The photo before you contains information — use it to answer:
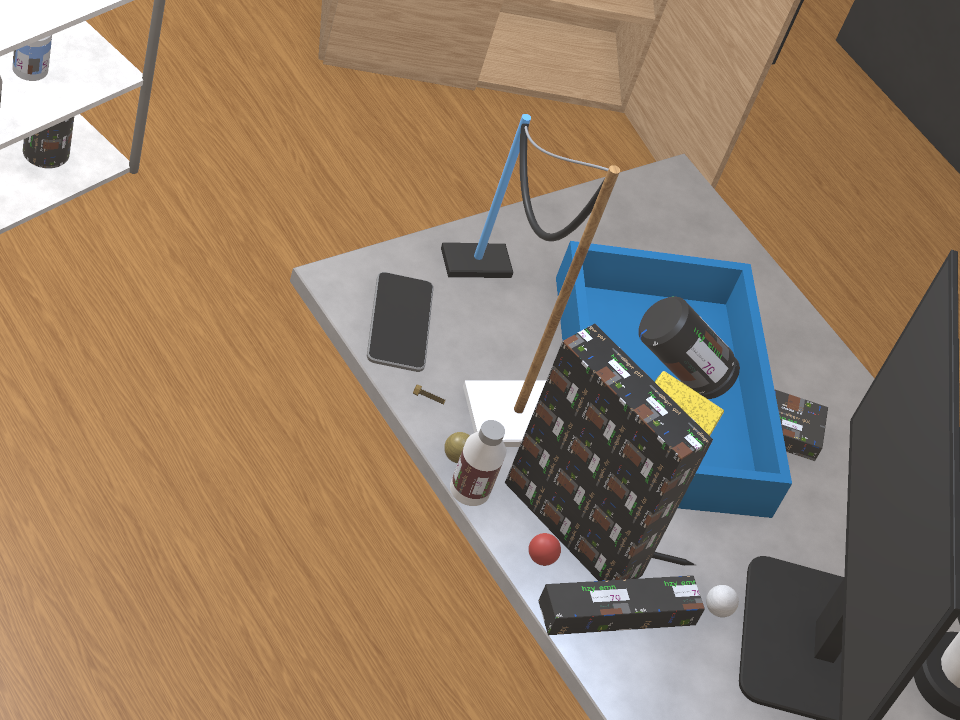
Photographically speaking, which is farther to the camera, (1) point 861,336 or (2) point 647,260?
(1) point 861,336

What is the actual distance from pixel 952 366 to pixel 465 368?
69.7 centimetres

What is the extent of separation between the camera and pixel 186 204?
3666mm

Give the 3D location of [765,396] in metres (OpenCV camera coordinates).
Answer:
(0.374, 0.048, 2.692)

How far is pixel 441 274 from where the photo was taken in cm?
279.9

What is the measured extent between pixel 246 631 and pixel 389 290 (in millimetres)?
670

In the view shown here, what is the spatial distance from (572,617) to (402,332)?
1.584 feet

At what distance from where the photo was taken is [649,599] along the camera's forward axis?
2.478 meters

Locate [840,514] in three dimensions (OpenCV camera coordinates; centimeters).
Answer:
(47.2, 20.2, 268.9)

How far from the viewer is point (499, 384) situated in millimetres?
2675

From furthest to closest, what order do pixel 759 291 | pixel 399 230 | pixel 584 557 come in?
pixel 399 230, pixel 759 291, pixel 584 557

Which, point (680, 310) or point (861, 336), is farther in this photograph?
point (861, 336)

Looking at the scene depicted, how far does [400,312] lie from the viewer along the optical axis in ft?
8.939

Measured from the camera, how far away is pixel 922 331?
7.889 feet

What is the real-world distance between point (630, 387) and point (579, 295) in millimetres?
387

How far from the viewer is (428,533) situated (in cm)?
332.1

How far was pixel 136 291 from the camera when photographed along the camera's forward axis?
3506 millimetres
